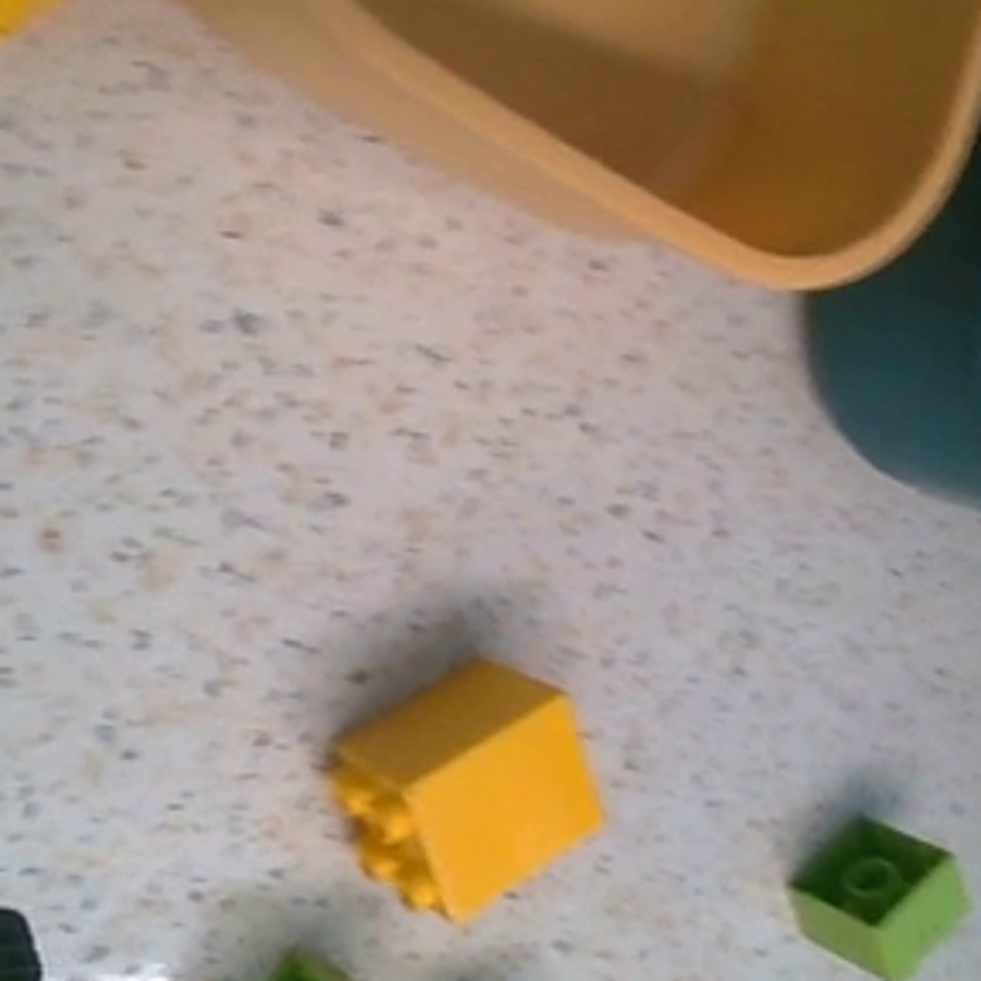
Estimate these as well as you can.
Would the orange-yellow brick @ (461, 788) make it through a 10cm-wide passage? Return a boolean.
true
